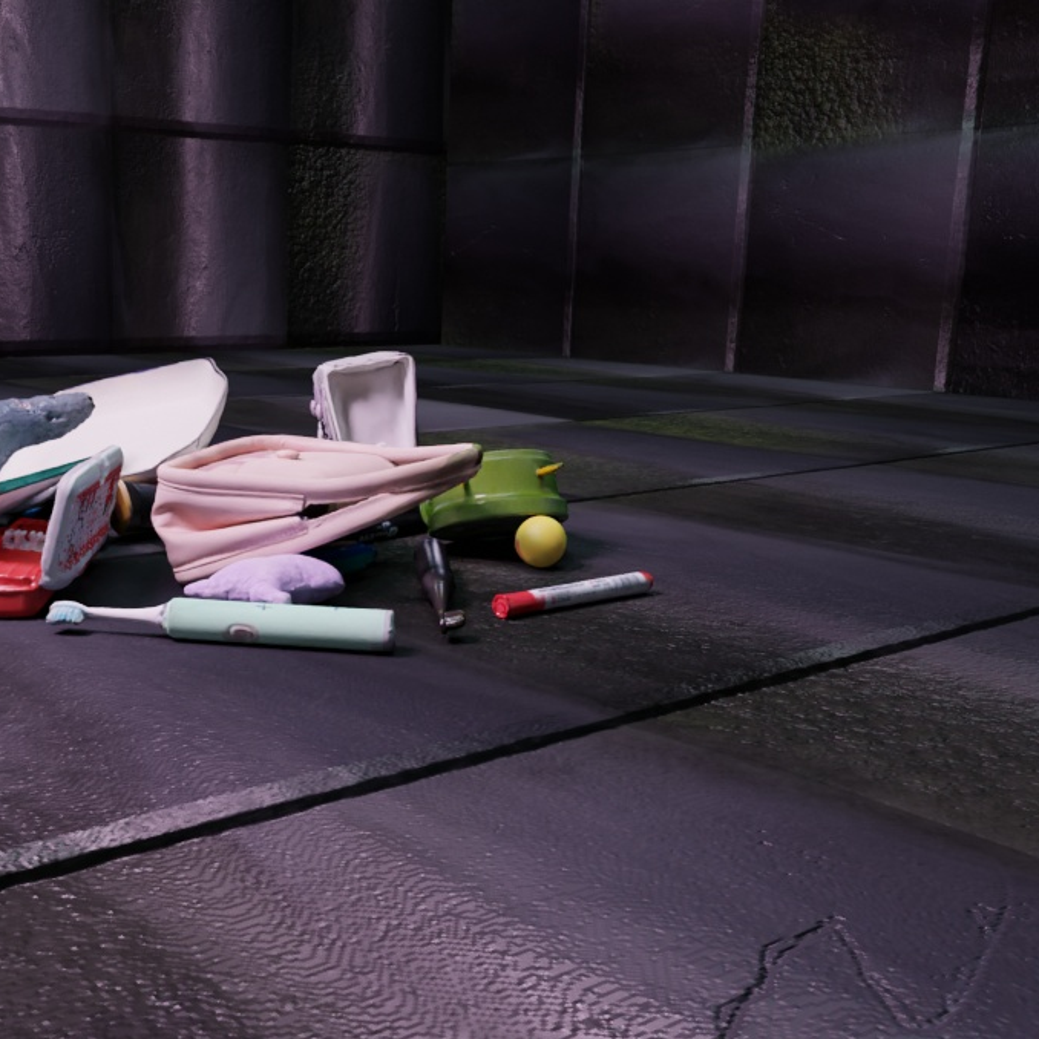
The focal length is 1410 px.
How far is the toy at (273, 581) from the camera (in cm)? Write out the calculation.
Opposite edges: (184, 587), (344, 586)
True span ≈ 10.8 cm
Span in the image = √((344 − 184)² + (587 − 586)²) = 160 px
Distance = focal length × true span ÷ span in the image = 1410 × 10.8 ÷ 160 = 95.2 cm
